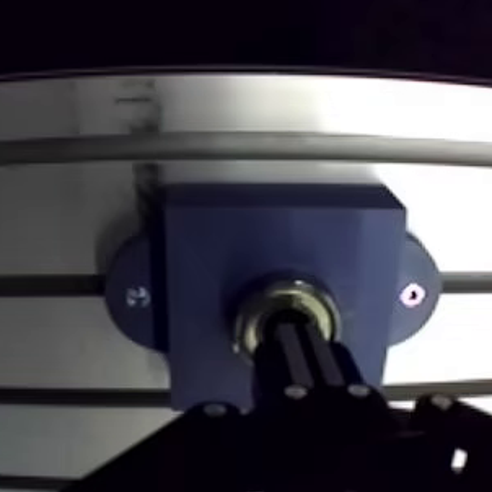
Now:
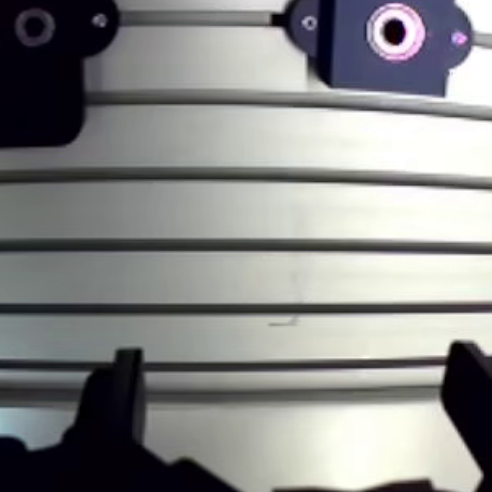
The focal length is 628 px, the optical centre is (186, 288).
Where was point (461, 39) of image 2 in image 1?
[418, 296]
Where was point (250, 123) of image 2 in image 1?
[77, 426]
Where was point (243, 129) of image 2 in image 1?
[71, 433]
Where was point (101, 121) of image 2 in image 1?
out of view
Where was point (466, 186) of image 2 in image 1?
hidden
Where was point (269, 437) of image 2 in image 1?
out of view
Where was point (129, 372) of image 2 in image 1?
on the gripper
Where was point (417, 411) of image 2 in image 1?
out of view
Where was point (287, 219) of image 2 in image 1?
out of view
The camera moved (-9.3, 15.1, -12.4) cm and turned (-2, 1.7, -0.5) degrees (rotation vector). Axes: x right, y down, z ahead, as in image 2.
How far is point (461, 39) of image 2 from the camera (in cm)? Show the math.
Match in image 1: (418, 296)
Lens distortion: too large to triangulate
Depth by eye ≈ 33.9 cm
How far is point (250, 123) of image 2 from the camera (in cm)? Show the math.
Match in image 1: (77, 426)
Lens distortion: too large to triangulate
Depth by eye ≈ 37.8 cm
